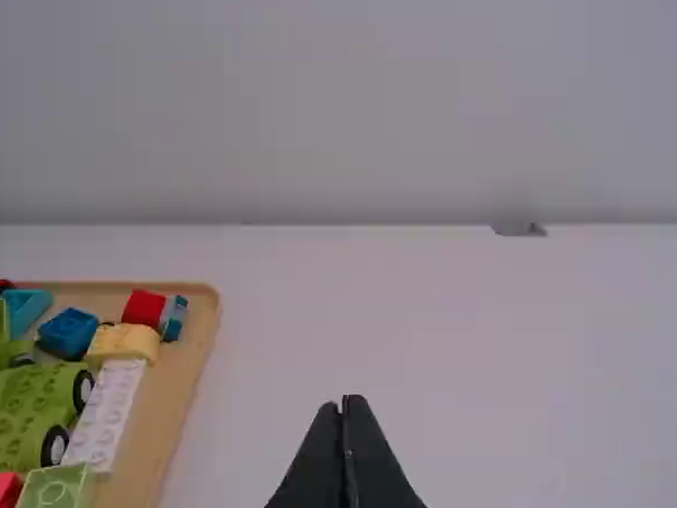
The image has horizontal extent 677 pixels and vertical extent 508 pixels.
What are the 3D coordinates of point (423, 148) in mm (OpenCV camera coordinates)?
(106, -130, 551)

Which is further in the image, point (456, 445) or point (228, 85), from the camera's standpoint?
point (228, 85)

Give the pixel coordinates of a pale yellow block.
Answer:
(123, 344)

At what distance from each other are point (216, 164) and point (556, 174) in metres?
0.435

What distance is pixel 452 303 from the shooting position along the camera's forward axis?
0.431 metres

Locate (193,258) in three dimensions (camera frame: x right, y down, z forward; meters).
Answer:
(-0.163, 0.005, 0.495)

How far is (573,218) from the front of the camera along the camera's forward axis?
606 mm

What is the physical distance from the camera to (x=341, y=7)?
47.0 centimetres

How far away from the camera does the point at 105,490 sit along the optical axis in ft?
0.860

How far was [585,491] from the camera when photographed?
26.9cm

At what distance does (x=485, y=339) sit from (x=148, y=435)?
0.910ft

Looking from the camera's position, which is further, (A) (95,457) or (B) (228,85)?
(B) (228,85)

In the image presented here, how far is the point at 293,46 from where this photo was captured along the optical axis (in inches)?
19.17

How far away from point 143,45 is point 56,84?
11.1 centimetres

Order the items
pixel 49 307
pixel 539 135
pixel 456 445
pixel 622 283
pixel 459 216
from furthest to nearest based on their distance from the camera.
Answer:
pixel 459 216, pixel 539 135, pixel 622 283, pixel 49 307, pixel 456 445

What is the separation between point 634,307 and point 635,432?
0.167 m

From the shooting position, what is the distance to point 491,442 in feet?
0.980

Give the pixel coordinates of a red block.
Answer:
(143, 310)

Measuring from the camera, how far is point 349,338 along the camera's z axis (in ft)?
1.267

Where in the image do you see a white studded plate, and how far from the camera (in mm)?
[106,412], 301 mm
